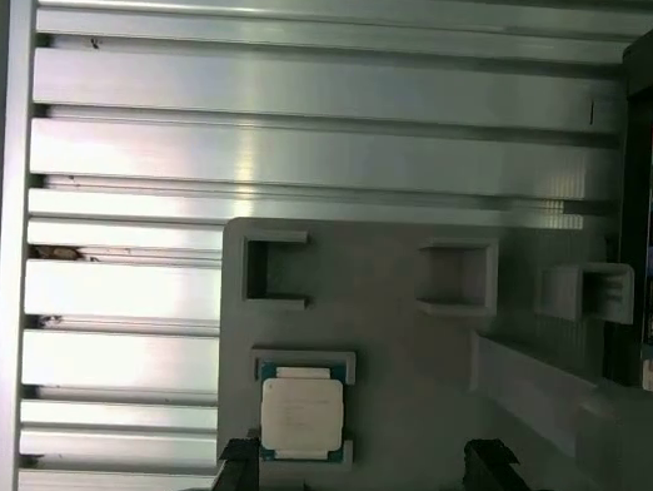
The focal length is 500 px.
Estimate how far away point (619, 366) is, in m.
0.274
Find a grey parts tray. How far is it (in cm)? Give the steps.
Pixel: (382, 301)
Endpoints: (220, 355), (469, 364)
Size in the image = √((469 - 220)² + (364 - 355)²) = 249 px
Actual size ≈ 13.9 cm
Distance from the camera = focal length × actual size / size in the image = 500 × 13.9 / 249 = 27.9 cm
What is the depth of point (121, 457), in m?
0.281
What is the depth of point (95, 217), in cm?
28.0
